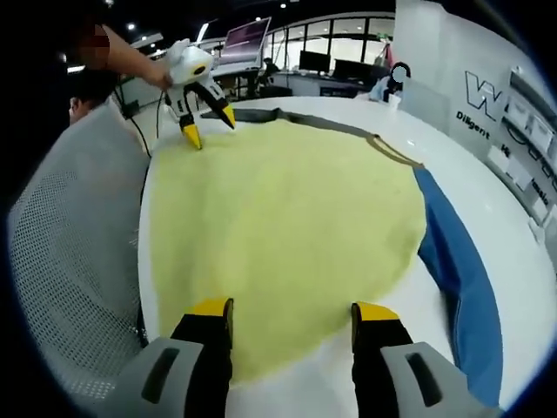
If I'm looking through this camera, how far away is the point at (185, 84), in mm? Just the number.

224

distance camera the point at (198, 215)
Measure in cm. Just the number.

17.1

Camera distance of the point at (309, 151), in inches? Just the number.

10.5

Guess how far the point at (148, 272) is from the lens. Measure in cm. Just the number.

12.7

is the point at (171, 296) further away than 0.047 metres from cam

yes

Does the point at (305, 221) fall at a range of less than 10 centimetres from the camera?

no

